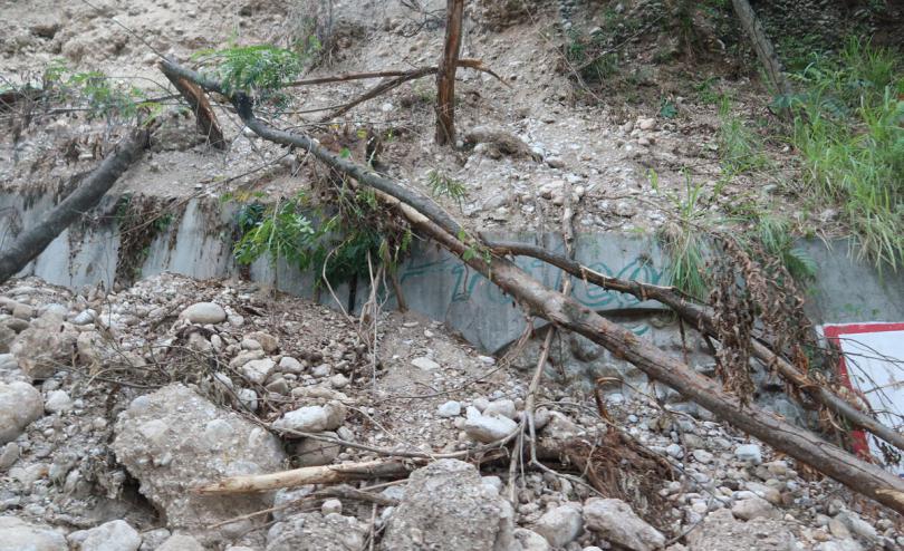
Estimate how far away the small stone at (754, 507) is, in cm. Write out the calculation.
Edges: (731, 513), (774, 507)
Actual size: about 14.7 cm
Size in pixels = sqrt((774 - 731)^2 + (513 - 507)^2) = 43 px
Focal length: about 710 px
Depth = focal length * actual size / size in pixels = 710 * 14.7 / 43 = 242.7 cm
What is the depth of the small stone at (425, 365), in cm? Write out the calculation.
Edges: (414, 358), (436, 370)
Actual size: about 11.5 cm
Size in pixels = sqrt((436 - 414)^2 + (370 - 358)^2) = 25 px
Depth = focal length * actual size / size in pixels = 710 * 11.5 / 25 = 326.6 cm
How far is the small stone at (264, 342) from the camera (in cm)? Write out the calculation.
Edges: (252, 332), (275, 352)
Actual size: about 13.9 cm
Size in pixels = sqrt((275 - 252)^2 + (352 - 332)^2) = 30 px
Depth = focal length * actual size / size in pixels = 710 * 13.9 / 30 = 329.0 cm
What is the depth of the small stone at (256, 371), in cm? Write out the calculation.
Edges: (270, 358), (249, 381)
Actual size: about 12.8 cm
Size in pixels = sqrt((270 - 249)^2 + (381 - 358)^2) = 31 px
Depth = focal length * actual size / size in pixels = 710 * 12.8 / 31 = 293.2 cm
